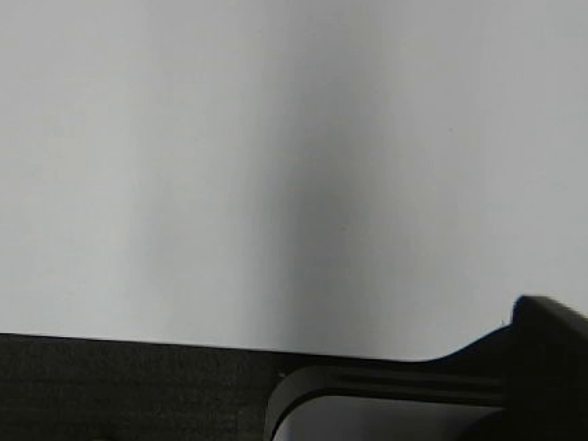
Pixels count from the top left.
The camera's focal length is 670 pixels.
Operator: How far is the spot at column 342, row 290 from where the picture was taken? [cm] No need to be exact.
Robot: 32 cm
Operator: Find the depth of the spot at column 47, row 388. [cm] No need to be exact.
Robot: 101 cm
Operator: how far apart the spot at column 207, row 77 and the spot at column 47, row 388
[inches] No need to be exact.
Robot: 33 in
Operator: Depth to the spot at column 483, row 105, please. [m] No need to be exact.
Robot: 0.32 m
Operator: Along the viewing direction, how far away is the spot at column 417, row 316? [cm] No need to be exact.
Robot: 32 cm
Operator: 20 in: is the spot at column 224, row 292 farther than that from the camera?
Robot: no
